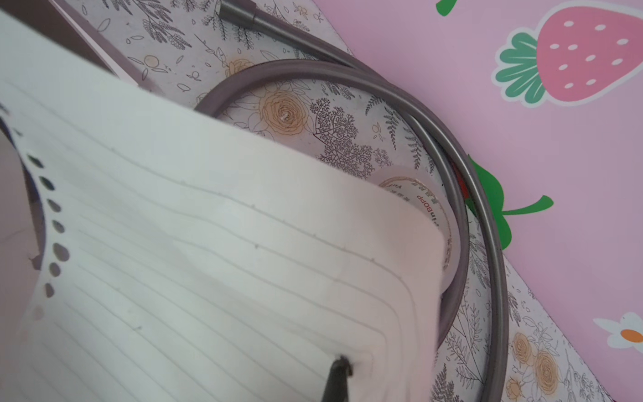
Q: Give me the range from the camera to point <272, 84>. (in m)
A: 0.267 m
Q: Is point <276, 19> nearer the camera than point <515, 300>, or is it the reverse?
A: point <276, 19>
Q: What is the distance between the camera and point <298, 54>? (in m)
A: 0.288 m
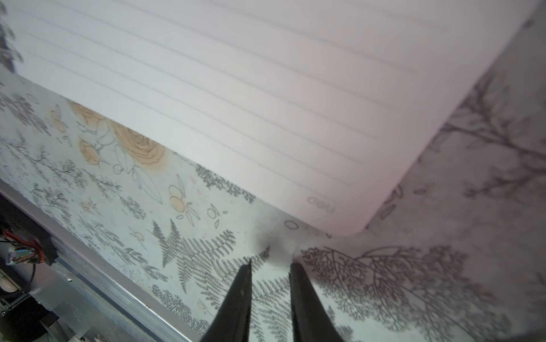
Q: Give me the range from the camera to point <273, 331>. (in m)
A: 0.137 m
Q: Is point <150, 11> nearer the camera than point <215, 268>, or is it the reverse?
A: point <150, 11>
Q: What is the distance between the camera and point <76, 245>? (in m)
A: 0.223 m
